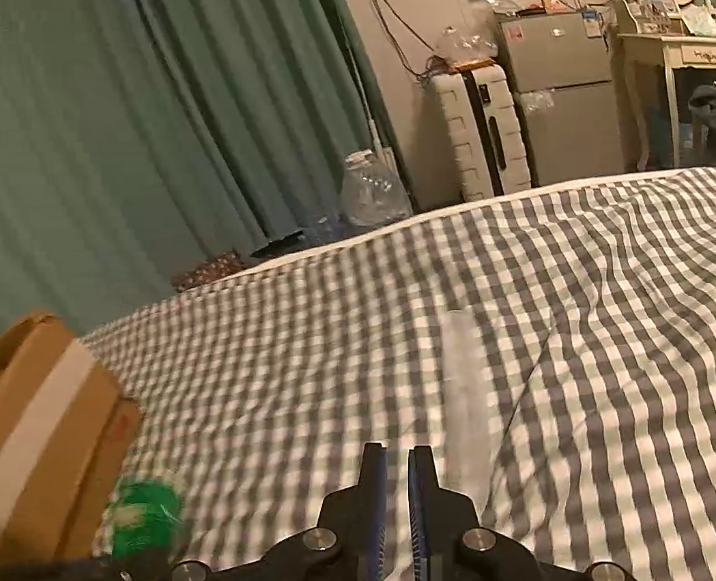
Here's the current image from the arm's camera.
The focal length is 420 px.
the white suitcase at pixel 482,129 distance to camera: 1.46 metres
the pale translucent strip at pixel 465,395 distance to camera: 0.26 metres
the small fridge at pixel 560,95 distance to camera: 1.33 metres
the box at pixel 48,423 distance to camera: 0.27 metres
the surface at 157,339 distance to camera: 0.47 metres
